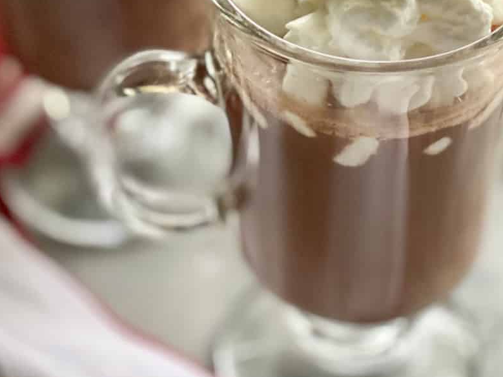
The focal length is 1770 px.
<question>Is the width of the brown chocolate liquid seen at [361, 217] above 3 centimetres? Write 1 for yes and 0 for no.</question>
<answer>1</answer>
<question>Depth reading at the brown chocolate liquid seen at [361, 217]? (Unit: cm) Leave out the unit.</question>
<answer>41.5</answer>
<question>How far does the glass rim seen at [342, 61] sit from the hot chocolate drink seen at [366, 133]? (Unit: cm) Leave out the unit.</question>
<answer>2.4</answer>
